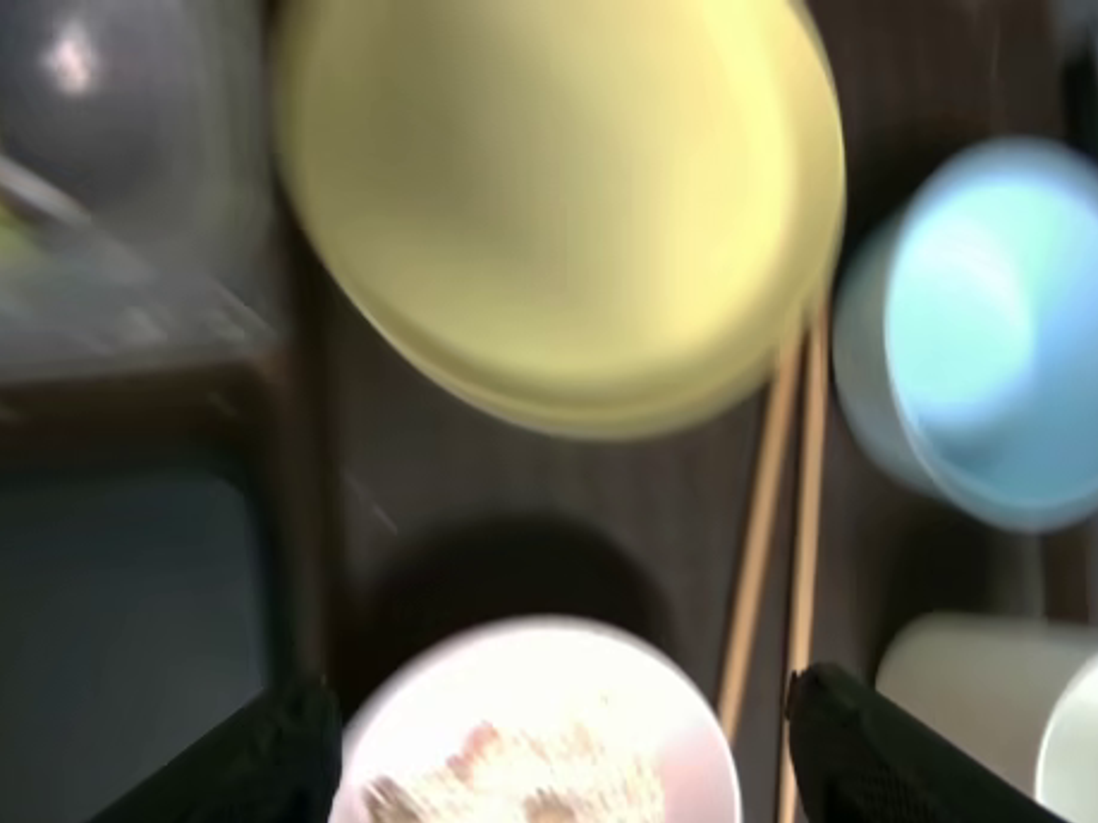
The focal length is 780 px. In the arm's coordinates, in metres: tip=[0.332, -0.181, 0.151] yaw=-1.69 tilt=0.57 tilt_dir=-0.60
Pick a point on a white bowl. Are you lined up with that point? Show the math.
White bowl: at (510, 668)
Where the gripper would land: (408, 557)
Offset right in the picture ~ 0.034 m
Offset up in the picture ~ -0.036 m
Picture right, in the arm's axes = (cos(yaw), sin(yaw)) = (cos(-1.69), sin(-1.69)) = (-0.119, -0.993)
Picture up, in the arm's axes = (-sin(yaw), cos(yaw)) = (0.993, -0.119)
Move = offset right * picture right + offset up * picture up = 0.034 * (-0.119, -0.993) + (-0.036) * (0.993, -0.119) = (-0.040, -0.029) m
New position = tip + move = (0.332, -0.181) + (-0.040, -0.029) = (0.292, -0.210) m
Distance to move = sqrt((-0.040)**2 + (-0.029)**2) = 0.049 m
Lined up (within 0.02 m)? 0.049 >= 0.02, so no
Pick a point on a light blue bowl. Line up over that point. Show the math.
Light blue bowl: at (998, 324)
Where the gripper would land: (408, 557)
Offset right in the picture ~ 0.226 m
Offset up in the picture ~ 0.088 m
Picture right, in the arm's axes = (cos(yaw), sin(yaw)) = (cos(-1.69), sin(-1.69)) = (-0.119, -0.993)
Picture up, in the arm's axes = (-sin(yaw), cos(yaw)) = (0.993, -0.119)
Move = offset right * picture right + offset up * picture up = 0.226 * (-0.119, -0.993) + 0.088 * (0.993, -0.119) = (0.060, -0.235) m
New position = tip + move = (0.332, -0.181) + (0.060, -0.235) = (0.392, -0.416) m
Distance to move = sqrt(0.060**2 + (-0.235)**2) = 0.243 m
Lined up before the move (within 0.02 m)? 0.243 >= 0.02, so no
